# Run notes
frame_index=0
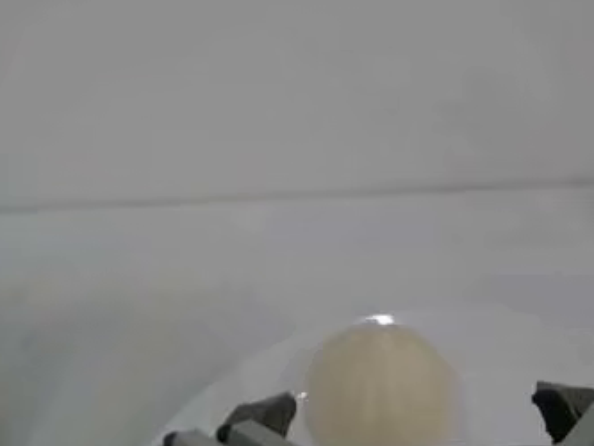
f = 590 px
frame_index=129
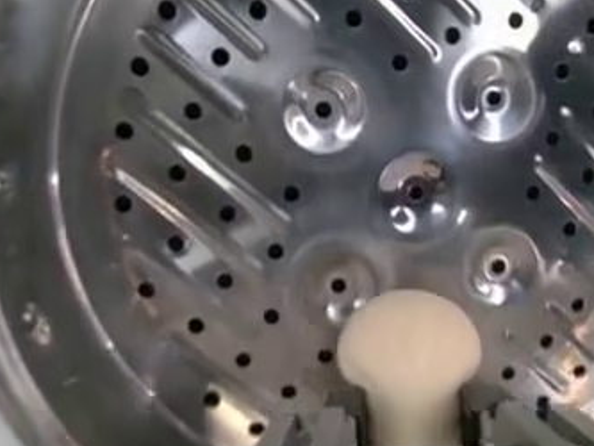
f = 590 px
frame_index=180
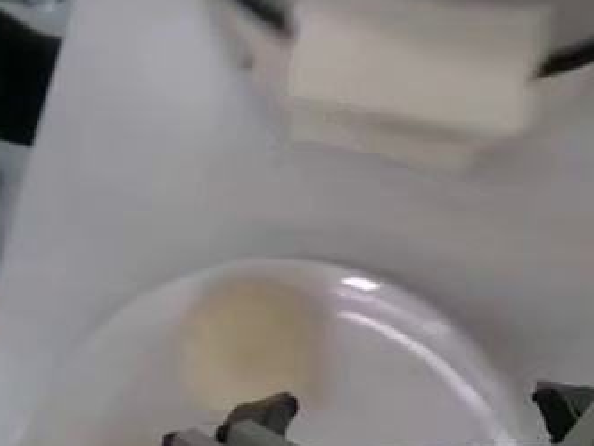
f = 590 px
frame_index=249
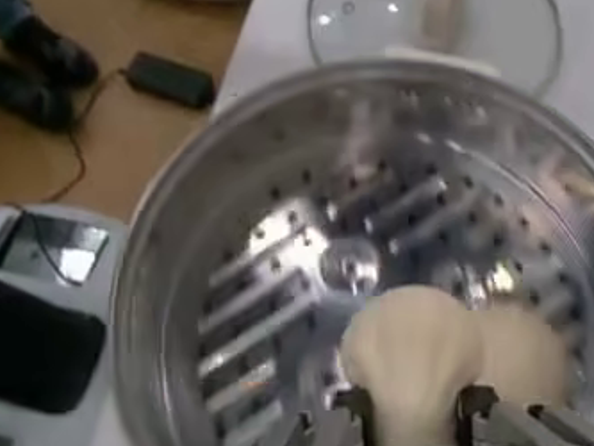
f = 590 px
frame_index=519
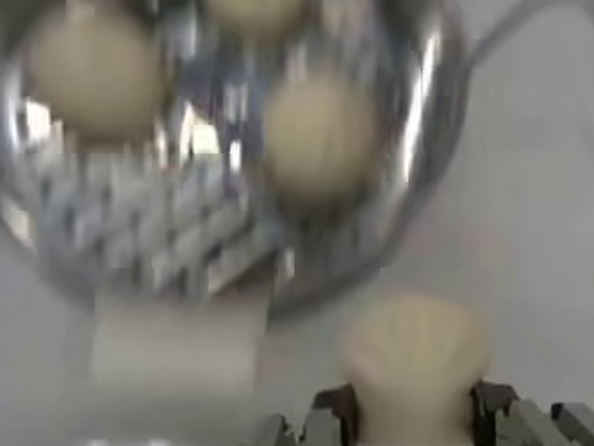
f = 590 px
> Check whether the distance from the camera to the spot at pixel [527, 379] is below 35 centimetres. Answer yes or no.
no
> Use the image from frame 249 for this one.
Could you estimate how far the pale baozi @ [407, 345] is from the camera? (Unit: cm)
The pale baozi @ [407, 345] appears at a camera distance of 22.6 centimetres.
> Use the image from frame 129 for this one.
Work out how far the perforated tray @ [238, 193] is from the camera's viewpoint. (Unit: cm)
Relative to the camera, the perforated tray @ [238, 193] sits at a depth of 23.5 centimetres.
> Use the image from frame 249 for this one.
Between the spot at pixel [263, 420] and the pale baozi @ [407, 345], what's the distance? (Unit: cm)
The real-world distance between the spot at pixel [263, 420] and the pale baozi @ [407, 345] is approximately 14.8 centimetres.
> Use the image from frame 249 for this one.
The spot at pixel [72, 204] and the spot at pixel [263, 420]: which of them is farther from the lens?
For the spot at pixel [72, 204] versus the spot at pixel [263, 420], the deeper object is the spot at pixel [72, 204].
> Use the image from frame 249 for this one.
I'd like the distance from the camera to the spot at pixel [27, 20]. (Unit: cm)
The depth of the spot at pixel [27, 20] is 149.1 centimetres.
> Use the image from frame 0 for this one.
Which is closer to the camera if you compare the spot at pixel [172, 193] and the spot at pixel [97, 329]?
Measured from the camera, the closer of the spot at pixel [172, 193] and the spot at pixel [97, 329] is the spot at pixel [97, 329].
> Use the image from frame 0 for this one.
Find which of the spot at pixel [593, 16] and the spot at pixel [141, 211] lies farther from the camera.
Of the spot at pixel [593, 16] and the spot at pixel [141, 211], the camera is farther from the spot at pixel [141, 211].
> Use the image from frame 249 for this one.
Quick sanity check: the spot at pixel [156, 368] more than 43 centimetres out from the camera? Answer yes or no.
no
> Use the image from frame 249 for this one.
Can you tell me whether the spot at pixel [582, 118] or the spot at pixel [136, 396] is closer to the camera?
Between the spot at pixel [582, 118] and the spot at pixel [136, 396], the lens is nearest to the spot at pixel [136, 396].
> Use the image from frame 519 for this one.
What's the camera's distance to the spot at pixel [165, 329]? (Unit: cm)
From where the picture was taken, the spot at pixel [165, 329] is about 31.9 centimetres away.
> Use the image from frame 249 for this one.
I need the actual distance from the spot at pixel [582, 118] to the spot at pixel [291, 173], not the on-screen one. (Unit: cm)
Measured in 3D, the distance from the spot at pixel [582, 118] to the spot at pixel [291, 173] is 36.6 centimetres.
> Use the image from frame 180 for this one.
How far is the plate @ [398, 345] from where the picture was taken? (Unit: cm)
The distance between the lens and the plate @ [398, 345] is 35.8 centimetres.
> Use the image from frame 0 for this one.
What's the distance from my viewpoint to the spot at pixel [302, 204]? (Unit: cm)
The depth of the spot at pixel [302, 204] is 60.0 centimetres.
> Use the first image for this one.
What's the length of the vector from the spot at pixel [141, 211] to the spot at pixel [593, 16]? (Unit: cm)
A straight line from the spot at pixel [141, 211] to the spot at pixel [593, 16] would be 46.6 centimetres long.
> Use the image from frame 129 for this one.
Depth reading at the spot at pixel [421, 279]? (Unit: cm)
Measured from the camera, the spot at pixel [421, 279] is 24.2 centimetres away.
